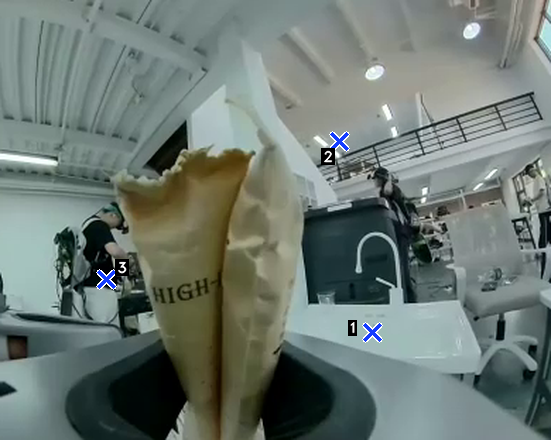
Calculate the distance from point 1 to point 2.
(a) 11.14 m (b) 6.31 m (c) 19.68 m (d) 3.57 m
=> b
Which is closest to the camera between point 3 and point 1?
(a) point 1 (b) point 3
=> a
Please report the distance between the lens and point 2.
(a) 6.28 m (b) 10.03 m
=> a
